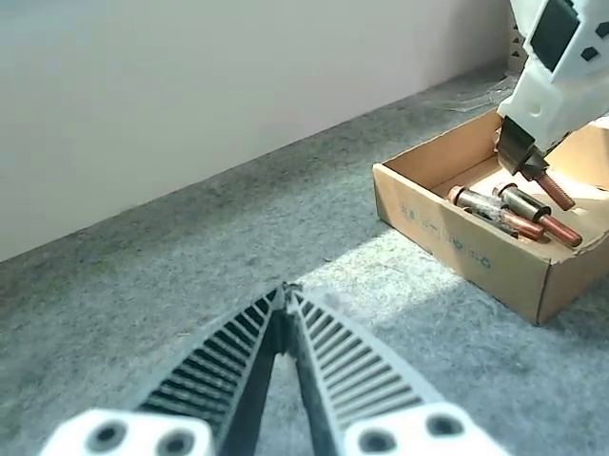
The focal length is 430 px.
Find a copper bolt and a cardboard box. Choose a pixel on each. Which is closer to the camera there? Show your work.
Copper bolt: pixel (565, 235), depth ≈ 29.3 cm
Cardboard box: pixel (536, 277), depth ≈ 23.6 cm
Depths: 23.6 < 29.3
Answer: cardboard box
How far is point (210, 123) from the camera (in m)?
0.468
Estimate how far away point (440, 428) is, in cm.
7.6
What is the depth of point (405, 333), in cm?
26.7
